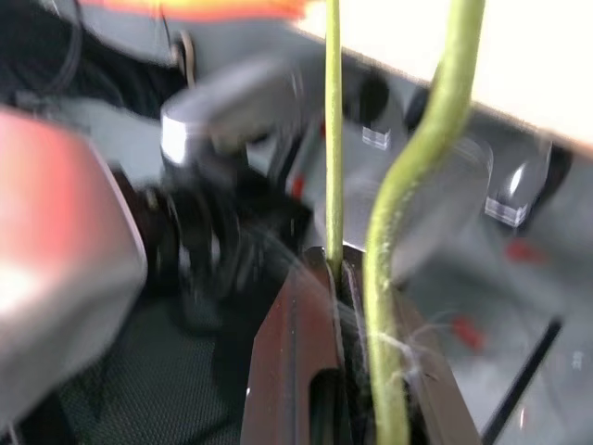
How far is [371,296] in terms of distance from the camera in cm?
6.2

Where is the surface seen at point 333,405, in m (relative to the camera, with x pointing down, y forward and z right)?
(0.029, 0.057, 0.006)

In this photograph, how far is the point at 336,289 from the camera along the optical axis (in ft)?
0.245

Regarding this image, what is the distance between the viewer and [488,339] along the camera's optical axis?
83.2 centimetres

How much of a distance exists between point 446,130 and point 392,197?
0.042ft

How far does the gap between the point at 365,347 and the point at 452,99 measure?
1.66 inches

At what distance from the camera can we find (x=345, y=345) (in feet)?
0.210

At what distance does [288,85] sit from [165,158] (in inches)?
6.65

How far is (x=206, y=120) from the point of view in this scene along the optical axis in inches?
14.10

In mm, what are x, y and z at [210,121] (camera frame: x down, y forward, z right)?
(-101, 361, -81)

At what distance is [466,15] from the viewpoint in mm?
49

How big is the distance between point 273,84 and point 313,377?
0.401 meters

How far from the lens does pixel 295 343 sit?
62 millimetres

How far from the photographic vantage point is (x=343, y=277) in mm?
78

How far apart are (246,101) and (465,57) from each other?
1.193 ft

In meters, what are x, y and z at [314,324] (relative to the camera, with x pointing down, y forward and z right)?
(0.018, 0.064, 0.004)

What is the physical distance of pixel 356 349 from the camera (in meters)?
0.064
